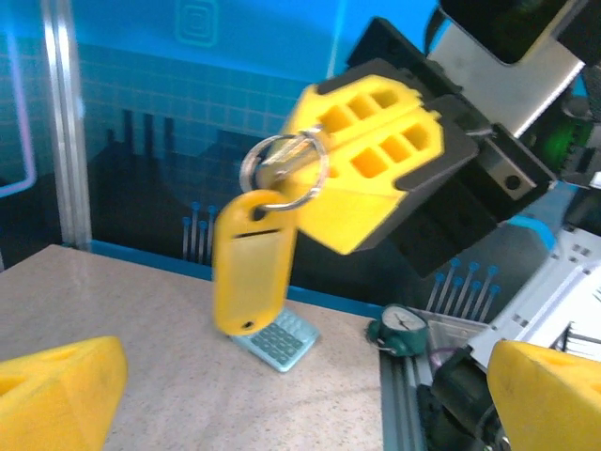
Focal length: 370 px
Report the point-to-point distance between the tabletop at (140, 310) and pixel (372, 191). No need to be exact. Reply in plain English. That's roughly 0.62 meters.
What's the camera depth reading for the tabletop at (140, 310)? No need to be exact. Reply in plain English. 0.63 meters or so.
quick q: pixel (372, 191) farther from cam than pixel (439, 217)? No
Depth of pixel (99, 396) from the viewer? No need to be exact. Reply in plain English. Close to 0.08 meters.
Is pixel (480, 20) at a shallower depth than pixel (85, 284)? Yes
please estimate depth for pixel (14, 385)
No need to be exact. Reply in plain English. 0.07 meters from the camera.
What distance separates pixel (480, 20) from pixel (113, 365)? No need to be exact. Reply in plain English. It's about 0.16 meters.
